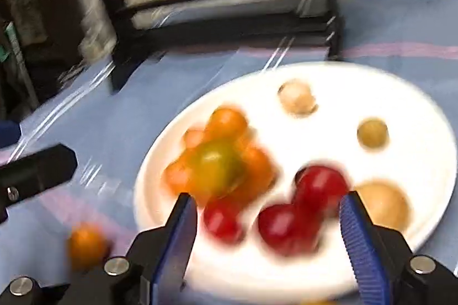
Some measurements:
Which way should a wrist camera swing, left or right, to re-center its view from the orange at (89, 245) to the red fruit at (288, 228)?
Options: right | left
right

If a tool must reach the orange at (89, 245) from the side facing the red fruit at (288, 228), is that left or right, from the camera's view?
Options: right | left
right

